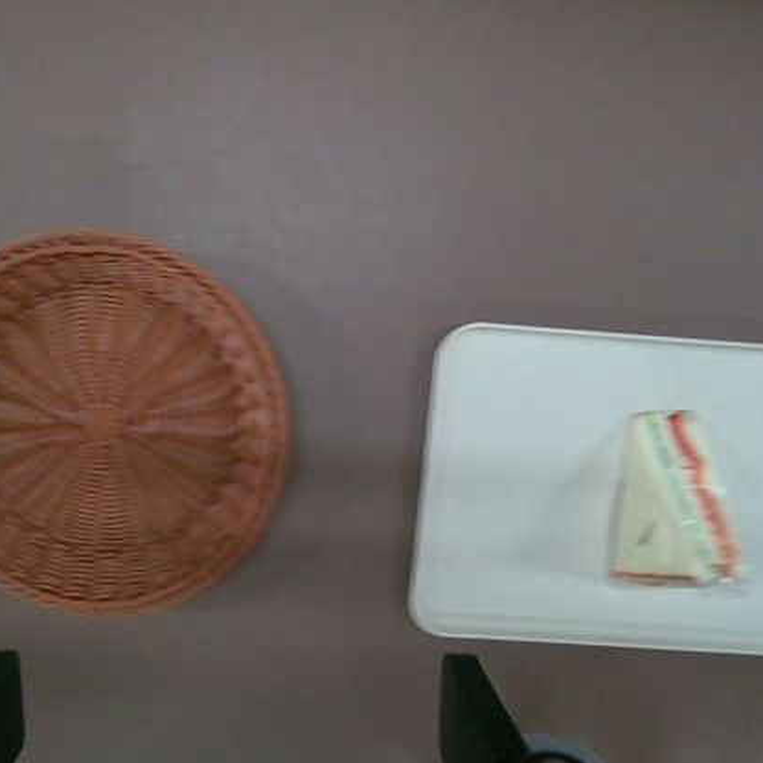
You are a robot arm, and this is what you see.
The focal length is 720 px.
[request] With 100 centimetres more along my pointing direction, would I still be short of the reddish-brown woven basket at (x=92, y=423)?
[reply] No
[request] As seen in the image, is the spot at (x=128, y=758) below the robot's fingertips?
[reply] Yes
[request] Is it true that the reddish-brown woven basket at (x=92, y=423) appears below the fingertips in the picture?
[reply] No
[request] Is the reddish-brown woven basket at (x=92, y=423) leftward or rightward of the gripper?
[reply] Left
